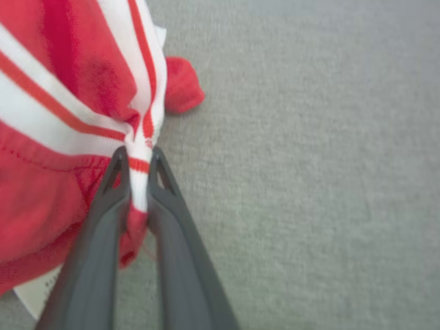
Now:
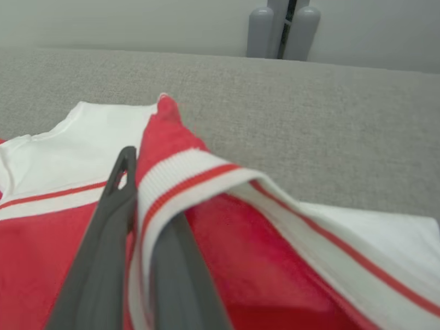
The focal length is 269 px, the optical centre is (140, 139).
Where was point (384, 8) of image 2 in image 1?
out of view
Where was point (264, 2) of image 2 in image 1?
out of view
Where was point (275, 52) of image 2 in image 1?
out of view
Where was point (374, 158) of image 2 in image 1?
out of view
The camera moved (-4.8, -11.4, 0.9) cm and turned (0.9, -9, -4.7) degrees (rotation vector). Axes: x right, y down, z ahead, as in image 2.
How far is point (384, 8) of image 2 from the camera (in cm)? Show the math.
In image 1: out of view, so can't triangulate
Depth by eye ~ 38.8 cm
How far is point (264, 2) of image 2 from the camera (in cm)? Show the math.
In image 1: out of view, so can't triangulate
Depth by eye ~ 45.3 cm
